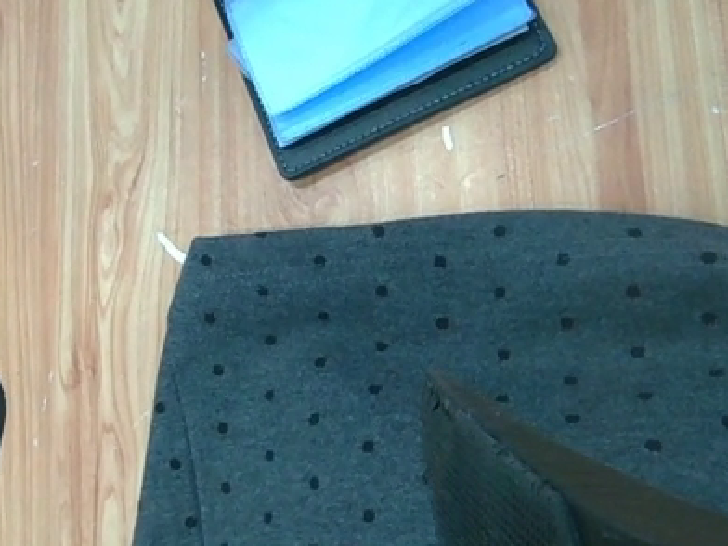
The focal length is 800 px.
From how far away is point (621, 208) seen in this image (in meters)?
0.278

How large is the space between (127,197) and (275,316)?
0.087m

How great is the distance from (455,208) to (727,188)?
0.083 metres

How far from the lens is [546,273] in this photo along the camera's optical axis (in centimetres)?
26.9

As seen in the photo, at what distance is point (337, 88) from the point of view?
0.288 metres

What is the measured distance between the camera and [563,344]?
271 millimetres

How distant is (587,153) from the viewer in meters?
0.282

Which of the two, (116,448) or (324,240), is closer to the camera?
(324,240)

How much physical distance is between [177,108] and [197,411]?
122mm

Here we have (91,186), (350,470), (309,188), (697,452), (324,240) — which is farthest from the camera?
(91,186)

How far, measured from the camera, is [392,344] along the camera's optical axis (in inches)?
11.18

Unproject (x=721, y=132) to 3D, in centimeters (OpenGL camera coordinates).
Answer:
(11.1, 4.4, -27.4)

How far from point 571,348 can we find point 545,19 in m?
0.114

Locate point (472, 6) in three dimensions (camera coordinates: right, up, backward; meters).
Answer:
(0.035, 0.089, -0.279)

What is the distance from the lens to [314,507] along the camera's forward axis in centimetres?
25.8

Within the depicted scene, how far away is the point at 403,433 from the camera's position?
25.4cm

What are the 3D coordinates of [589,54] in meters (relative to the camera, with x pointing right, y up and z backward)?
(0.074, 0.074, -0.286)

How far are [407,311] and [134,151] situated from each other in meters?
0.131

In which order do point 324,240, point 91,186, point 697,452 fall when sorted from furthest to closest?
point 91,186 → point 324,240 → point 697,452

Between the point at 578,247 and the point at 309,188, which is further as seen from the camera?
the point at 309,188

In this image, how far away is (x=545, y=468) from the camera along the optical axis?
10.0cm

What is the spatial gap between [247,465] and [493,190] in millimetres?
129

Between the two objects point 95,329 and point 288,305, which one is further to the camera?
point 95,329
